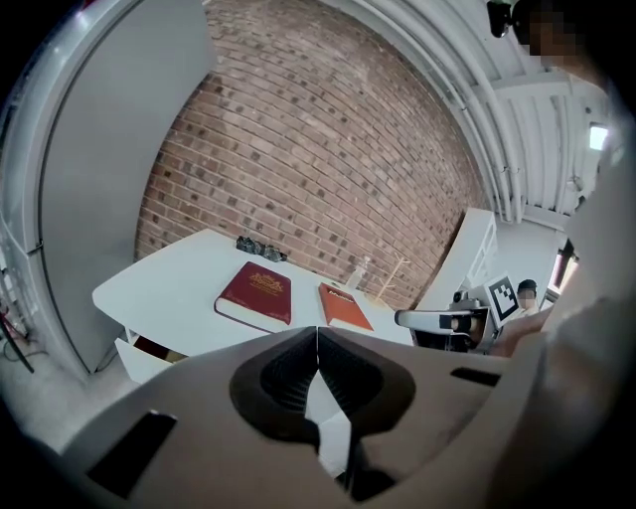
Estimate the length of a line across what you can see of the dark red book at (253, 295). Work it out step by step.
True size: about 15.6 cm
Endpoints: (228, 284), (291, 313)
Apparent size = sqrt((291 - 228)^2 + (313 - 284)^2) = 69 px
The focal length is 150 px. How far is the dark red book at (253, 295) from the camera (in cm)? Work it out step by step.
Distance = focal length * true size / apparent size = 150 * 15.6 / 69 = 33.9 cm
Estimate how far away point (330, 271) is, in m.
0.914
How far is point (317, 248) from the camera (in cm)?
83.7
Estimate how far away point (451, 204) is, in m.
1.067
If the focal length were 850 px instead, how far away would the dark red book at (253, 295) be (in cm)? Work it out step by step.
Distance = focal length * true size / apparent size = 850 * 15.6 / 69 = 192.2 cm
